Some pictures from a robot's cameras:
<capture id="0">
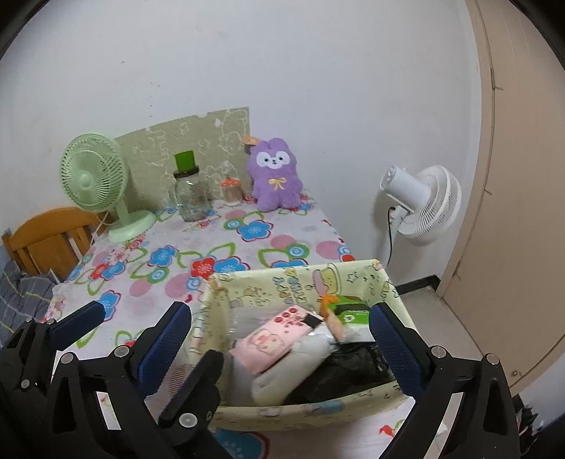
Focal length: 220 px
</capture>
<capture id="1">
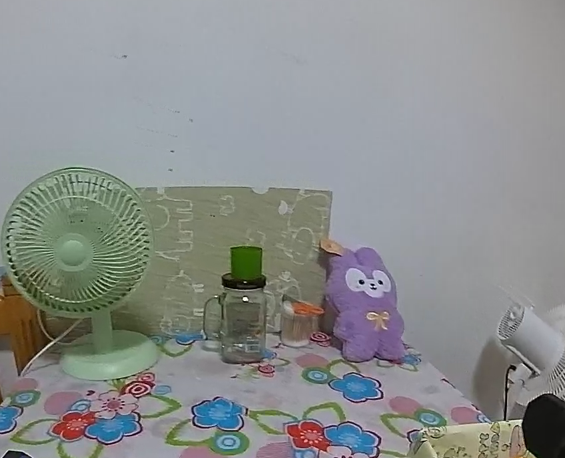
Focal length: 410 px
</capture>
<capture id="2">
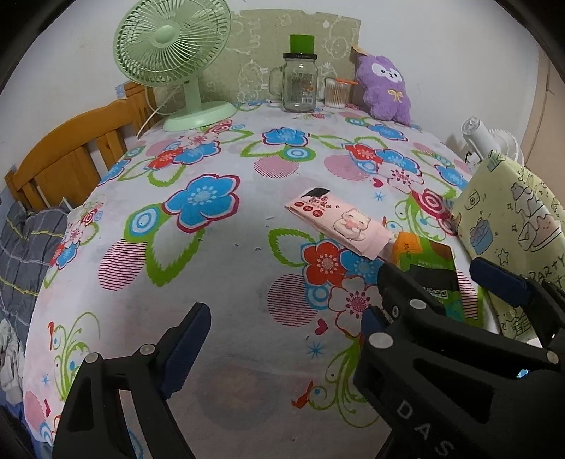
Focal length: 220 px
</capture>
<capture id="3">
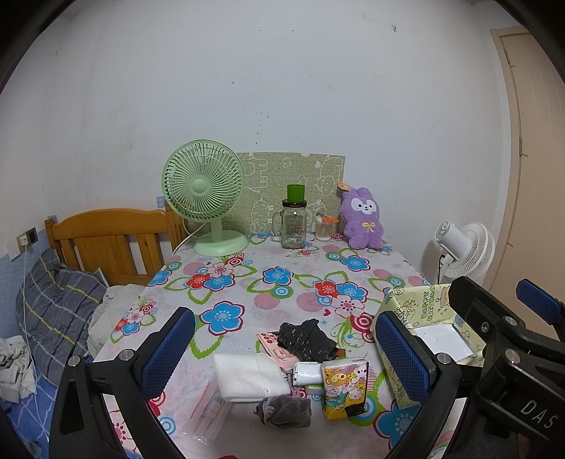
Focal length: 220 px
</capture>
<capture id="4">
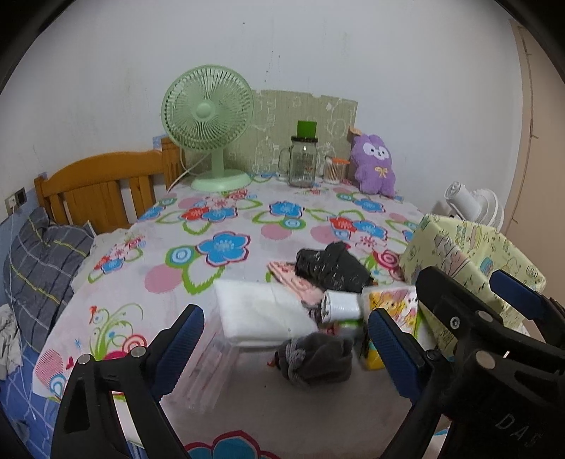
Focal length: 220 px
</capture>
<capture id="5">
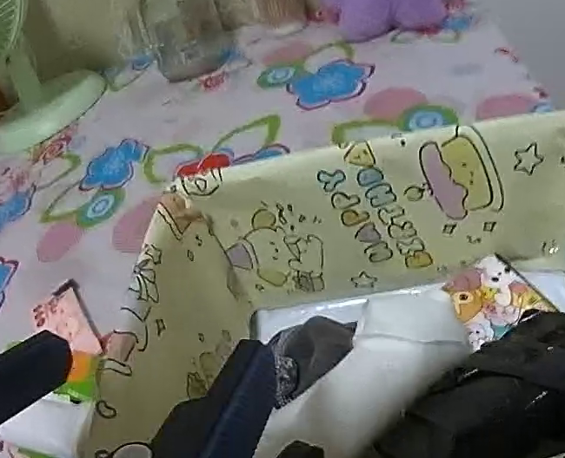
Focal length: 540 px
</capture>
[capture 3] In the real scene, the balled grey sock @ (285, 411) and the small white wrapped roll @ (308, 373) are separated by 63 mm, point to point.
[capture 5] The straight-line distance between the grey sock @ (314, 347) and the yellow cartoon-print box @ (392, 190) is 76 mm.
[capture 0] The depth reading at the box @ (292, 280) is 236 mm.
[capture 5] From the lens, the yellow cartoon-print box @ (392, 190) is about 229 mm away.
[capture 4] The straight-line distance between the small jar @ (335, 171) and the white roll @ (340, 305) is 530 mm.
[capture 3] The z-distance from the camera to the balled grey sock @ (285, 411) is 176 mm.
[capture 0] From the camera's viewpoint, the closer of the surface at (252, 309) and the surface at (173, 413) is the surface at (173, 413).
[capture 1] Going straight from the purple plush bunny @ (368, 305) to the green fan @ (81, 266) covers 473 mm.
